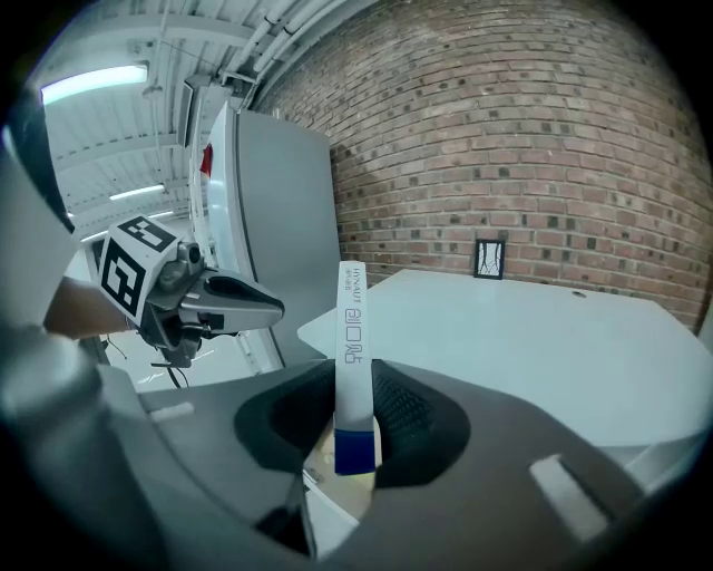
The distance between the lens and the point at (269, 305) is seventeen centimetres.
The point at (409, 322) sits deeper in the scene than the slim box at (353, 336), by twenty-seven centimetres.
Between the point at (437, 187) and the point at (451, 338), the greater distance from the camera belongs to the point at (437, 187).
